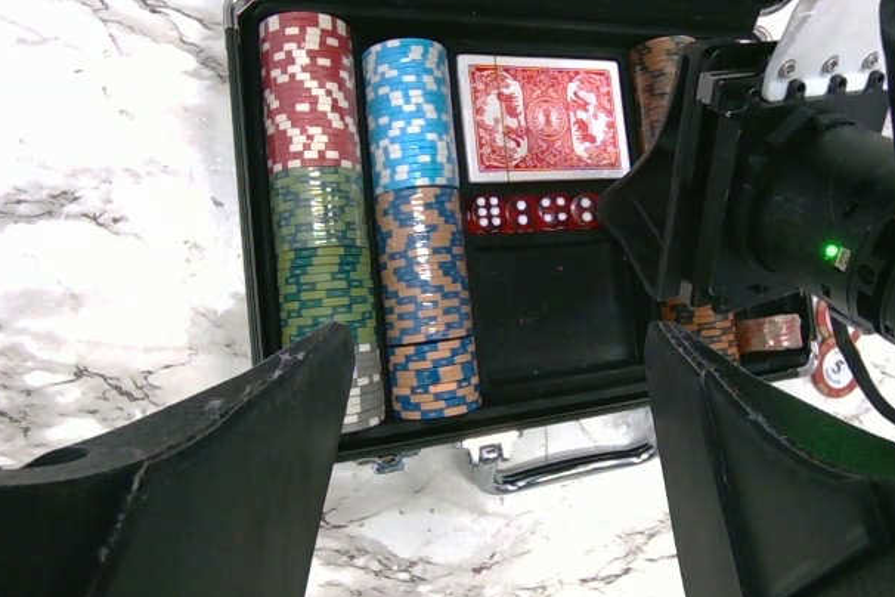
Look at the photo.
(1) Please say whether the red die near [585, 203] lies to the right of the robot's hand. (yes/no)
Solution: Yes.
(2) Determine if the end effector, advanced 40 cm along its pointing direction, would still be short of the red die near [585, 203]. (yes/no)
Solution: No.
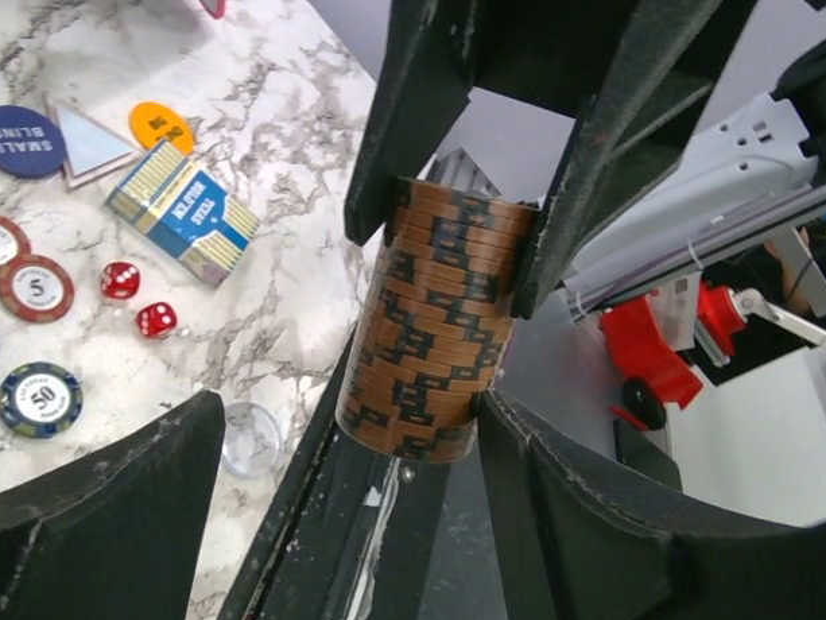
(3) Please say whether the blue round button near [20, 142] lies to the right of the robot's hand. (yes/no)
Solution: No.
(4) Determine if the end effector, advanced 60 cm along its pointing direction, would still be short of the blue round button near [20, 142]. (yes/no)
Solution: No.
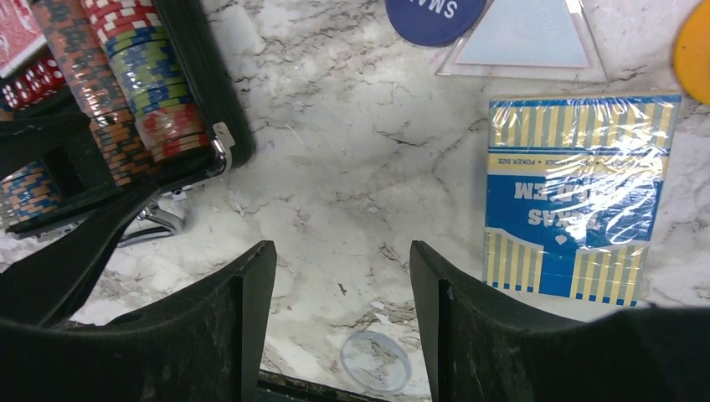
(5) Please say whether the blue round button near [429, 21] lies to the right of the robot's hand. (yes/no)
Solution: Yes.
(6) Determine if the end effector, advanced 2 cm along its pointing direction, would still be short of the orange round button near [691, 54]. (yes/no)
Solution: Yes.
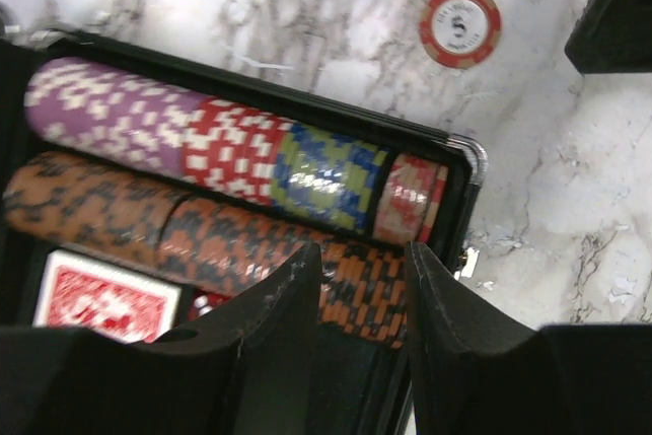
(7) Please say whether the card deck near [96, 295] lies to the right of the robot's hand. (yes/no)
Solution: No.
